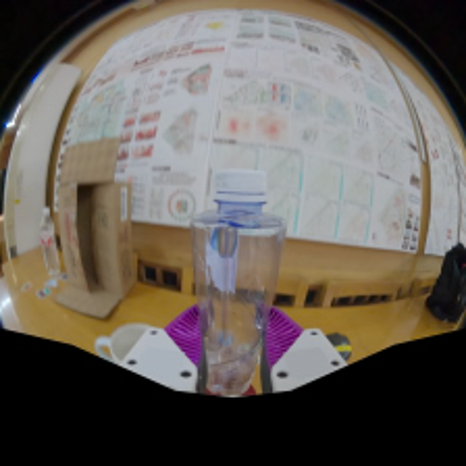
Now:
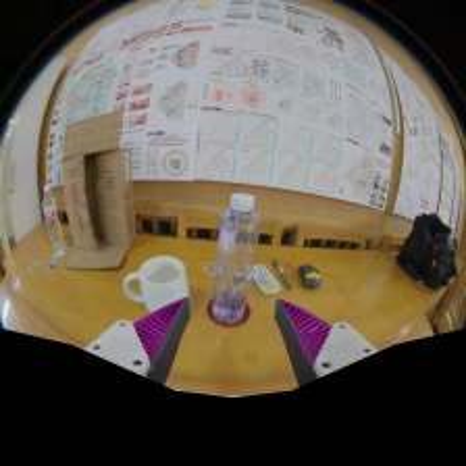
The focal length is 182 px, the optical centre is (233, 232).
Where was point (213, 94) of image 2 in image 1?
[226, 124]
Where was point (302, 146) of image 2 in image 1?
[332, 186]
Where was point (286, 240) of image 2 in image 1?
[310, 299]
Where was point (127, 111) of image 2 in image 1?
[134, 140]
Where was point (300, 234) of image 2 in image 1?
[328, 292]
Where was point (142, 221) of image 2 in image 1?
[145, 268]
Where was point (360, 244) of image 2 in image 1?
[392, 295]
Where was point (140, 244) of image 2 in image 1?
[136, 294]
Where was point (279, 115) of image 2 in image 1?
[304, 148]
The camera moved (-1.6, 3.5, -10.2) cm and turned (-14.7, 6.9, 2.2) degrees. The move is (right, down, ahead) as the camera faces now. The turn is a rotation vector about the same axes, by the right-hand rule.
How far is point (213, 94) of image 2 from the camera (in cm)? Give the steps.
In image 1: (226, 124)
Lens distortion: too large to triangulate
Estimated depth ≈ 44.3 cm
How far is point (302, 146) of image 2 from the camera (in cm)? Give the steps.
In image 1: (332, 186)
Lens distortion: too large to triangulate
Estimated depth ≈ 51.9 cm
